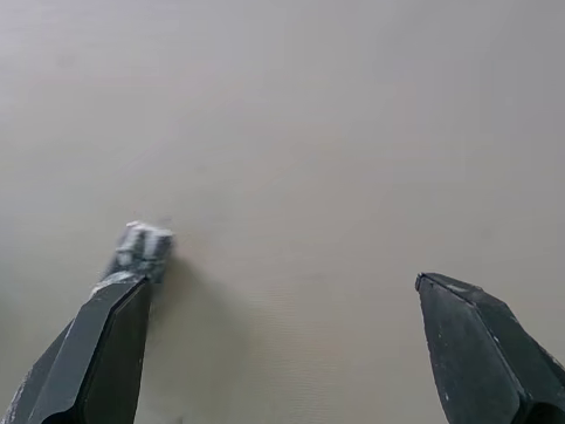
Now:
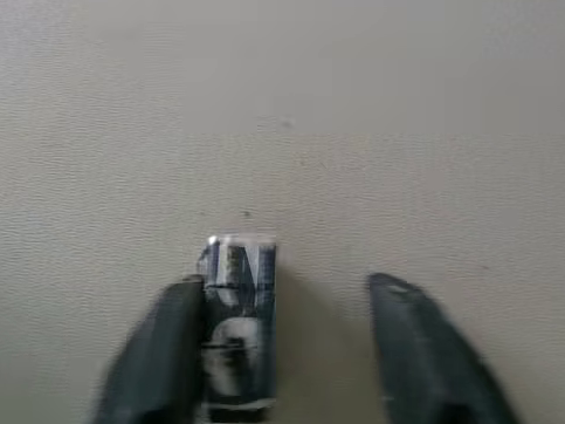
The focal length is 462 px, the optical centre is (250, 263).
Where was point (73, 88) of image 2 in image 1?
[67, 119]
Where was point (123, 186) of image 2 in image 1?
[86, 182]
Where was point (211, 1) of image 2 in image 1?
[166, 82]
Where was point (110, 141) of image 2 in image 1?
[84, 153]
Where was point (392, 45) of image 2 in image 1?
[275, 123]
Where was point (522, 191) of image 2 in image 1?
[342, 220]
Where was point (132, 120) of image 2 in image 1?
[101, 143]
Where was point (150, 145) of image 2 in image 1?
[108, 160]
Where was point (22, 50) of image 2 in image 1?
[40, 93]
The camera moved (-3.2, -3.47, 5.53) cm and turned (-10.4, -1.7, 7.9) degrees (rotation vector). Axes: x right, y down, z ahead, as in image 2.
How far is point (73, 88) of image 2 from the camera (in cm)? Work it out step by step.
In image 1: (67, 119)
Lens distortion: small
Corrected for the turn = (67, 119) rotated by (10.4, 1.7, -7.9) degrees = (45, 51)
Disparity in y = 51 − 88 = -37 px
Pixels from centre = 51 − 263 = -212 px
Depth = (focal length × move down − pixels from centre × move ahead) / disparity = (462 × (-3.47) − (-212) × 5.53) / (-37) = (-1603.14 − (-1172.36)) / (-37) = -430.78 / (-37) = 11.6 cm
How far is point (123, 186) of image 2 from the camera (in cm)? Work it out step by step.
In image 1: (86, 182)
Lens distortion: small
Corrected for the turn = (86, 182) rotated by (10.4, 1.7, -7.9) degrees = (78, 117)
Disparity in y = 117 − 186 = -69 px
Pixels from centre = 117 − 263 = -146 px
Depth = (focal length × move down − pixels from centre × move ahead) / disparity = (462 × (-3.47) − (-146) × 5.53) / (-69) = (-1603.14 − (-807.38)) / (-69) = -795.76 / (-69) = 11.5 cm
